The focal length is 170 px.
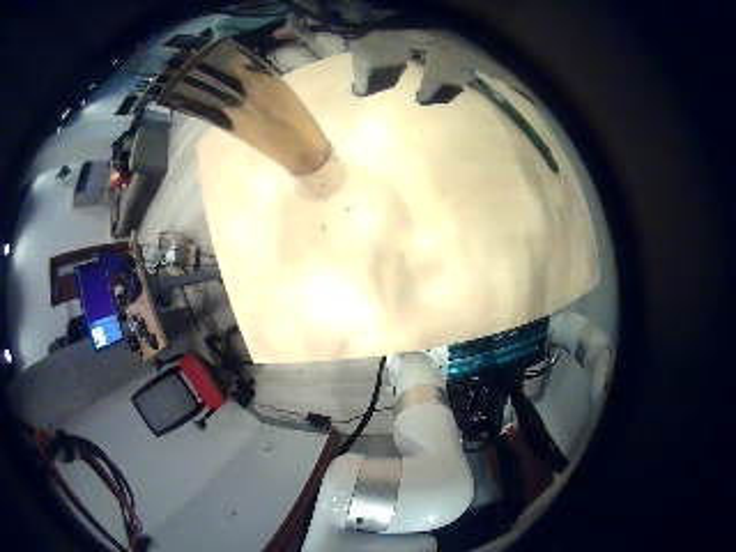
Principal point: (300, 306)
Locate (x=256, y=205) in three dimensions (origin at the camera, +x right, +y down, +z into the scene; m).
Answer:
(-0.109, -0.230, 0.349)

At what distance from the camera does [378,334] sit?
0.314 meters

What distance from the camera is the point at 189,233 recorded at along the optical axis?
152.8 centimetres

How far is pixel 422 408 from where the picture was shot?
185 millimetres

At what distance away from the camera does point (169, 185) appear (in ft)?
4.913

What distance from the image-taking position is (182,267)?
142.5cm

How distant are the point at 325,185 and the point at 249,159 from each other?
21.8cm

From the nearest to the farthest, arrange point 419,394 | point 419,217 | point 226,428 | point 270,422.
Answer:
1. point 419,394
2. point 419,217
3. point 226,428
4. point 270,422

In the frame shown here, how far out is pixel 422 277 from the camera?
256 mm

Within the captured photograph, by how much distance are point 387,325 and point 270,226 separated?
0.315 meters

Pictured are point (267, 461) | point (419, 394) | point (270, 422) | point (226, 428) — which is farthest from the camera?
point (270, 422)

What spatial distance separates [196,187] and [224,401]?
201.7 cm

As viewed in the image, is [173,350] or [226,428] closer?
[226,428]

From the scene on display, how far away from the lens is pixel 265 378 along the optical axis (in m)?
1.537

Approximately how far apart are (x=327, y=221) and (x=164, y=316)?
206.2cm

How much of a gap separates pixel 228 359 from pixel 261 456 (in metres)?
0.969

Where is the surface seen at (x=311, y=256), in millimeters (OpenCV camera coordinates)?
(15, -98, 329)

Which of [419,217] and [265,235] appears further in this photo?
[265,235]

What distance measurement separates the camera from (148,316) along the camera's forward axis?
79.4 centimetres

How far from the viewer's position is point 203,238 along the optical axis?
1457 mm

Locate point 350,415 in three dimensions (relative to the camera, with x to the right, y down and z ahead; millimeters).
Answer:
(387, 908, 1254)

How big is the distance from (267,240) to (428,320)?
0.362m
